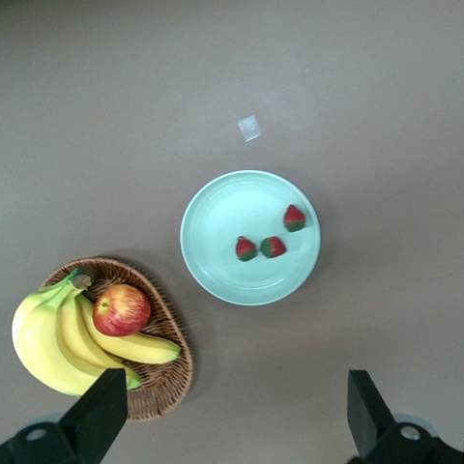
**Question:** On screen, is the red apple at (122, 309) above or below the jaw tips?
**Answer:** The red apple at (122, 309) appears above the jaw tips in the picture.

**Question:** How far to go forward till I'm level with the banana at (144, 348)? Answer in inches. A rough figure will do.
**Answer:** About 15 inches, forward only.

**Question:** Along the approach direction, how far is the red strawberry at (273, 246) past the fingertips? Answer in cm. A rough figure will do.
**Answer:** Something like 37 centimeters.

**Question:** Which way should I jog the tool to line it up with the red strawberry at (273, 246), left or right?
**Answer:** Right, I think.

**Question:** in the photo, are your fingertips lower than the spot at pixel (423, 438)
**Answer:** No.

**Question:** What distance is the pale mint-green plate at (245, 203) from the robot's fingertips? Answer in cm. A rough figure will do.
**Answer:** 40 centimeters away.

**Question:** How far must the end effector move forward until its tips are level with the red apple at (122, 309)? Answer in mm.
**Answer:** It's 340 millimeters.

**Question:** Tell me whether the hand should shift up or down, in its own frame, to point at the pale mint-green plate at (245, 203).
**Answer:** Shift up.

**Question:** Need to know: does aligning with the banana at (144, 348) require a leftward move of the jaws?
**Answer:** yes

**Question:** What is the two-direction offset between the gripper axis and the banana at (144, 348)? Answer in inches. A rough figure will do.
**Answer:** The alignment correction needed for the banana at (144, 348) in the gripper frame is 6 inches left and 5 inches down.

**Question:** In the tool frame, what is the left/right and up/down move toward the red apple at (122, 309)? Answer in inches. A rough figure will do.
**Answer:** The gripper should go 7 inches left and 3 inches down.

